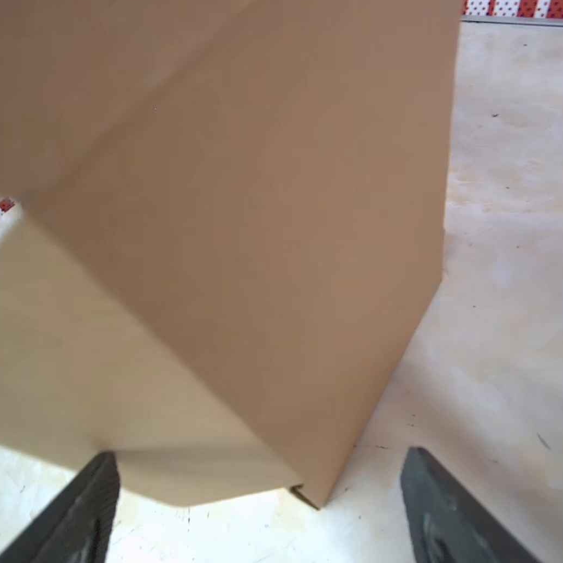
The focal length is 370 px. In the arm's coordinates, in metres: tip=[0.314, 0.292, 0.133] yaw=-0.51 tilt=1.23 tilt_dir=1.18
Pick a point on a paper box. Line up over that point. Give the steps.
Paper box: pixel (235, 232)
Where the gripper would land: (330, 548)
Offset right in the image ≈ 0.015 m (measured parallel to the ground, though from here the point appears left of the landing spot)
Offset up in the image ≈ 0.027 m
Image right, in the arm's axes = (cos(yaw), sin(yaw)) = (cos(-0.51), sin(-0.51)) = (0.873, -0.488)
Image up, in the arm's axes = (-sin(yaw), cos(yaw)) = (0.488, 0.873)
Move = offset right × image right + offset up × image up = 0.015 × (0.873, -0.488) + 0.027 × (0.488, 0.873) = (0.026, 0.016) m
Target = tip + move = (0.314, 0.292) + (0.026, 0.016) = (0.340, 0.308) m
Distance to move = √(0.026² + 0.016²) = 0.031 m
Lined up to begin with (within 0.02 m)? 0.031 ≥ 0.02, so no
